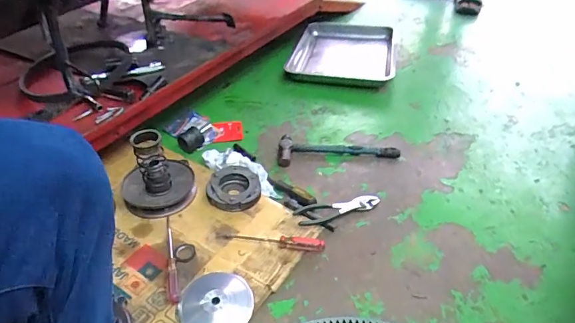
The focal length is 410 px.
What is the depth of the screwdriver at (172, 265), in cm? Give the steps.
Opposite edges: (168, 216), (173, 303)
Real size parallel to the image plane ≈ 16.5 cm
Apparent size = √((173 − 168)² + (303 − 216)²) = 87 px
Depth = focal length × real size ÷ apparent size = 410 × 16.5 ÷ 87 = 77.8 cm
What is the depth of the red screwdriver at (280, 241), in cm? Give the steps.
Opposite edges: (222, 235), (324, 248)
Real size parallel to the image plane ≈ 20.1 cm
Apparent size = √((324 − 222)² + (248 − 235)²) = 103 px
Depth = focal length × real size ÷ apparent size = 410 × 20.1 ÷ 103 = 80.0 cm
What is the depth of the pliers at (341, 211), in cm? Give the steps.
Opposite edges: (293, 214), (379, 198)
Real size parallel to the image plane ≈ 18.7 cm
Apparent size = √((379 − 293)² + (214 − 198)²) = 87 px
Depth = focal length × real size ÷ apparent size = 410 × 18.7 ÷ 87 = 88.1 cm
